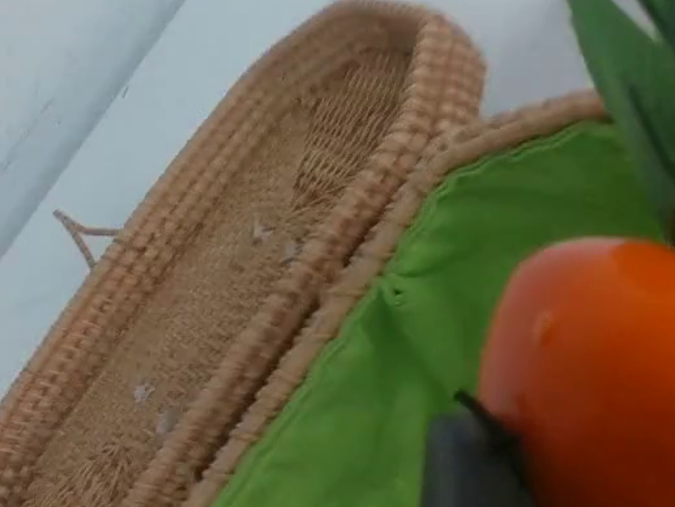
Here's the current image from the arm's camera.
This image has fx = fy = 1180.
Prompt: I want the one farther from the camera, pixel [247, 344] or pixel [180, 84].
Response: Pixel [180, 84], by depth.

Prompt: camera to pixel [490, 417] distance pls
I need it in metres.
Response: 0.112 metres or so.

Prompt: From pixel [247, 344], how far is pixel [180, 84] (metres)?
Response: I get 0.281 metres.

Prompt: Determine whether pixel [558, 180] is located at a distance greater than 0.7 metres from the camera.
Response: no

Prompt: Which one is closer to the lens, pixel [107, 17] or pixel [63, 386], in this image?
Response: Pixel [63, 386] is closer.

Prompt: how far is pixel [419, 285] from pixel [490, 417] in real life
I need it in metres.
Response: About 0.201 metres.

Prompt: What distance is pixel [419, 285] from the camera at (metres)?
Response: Close to 0.313 metres.

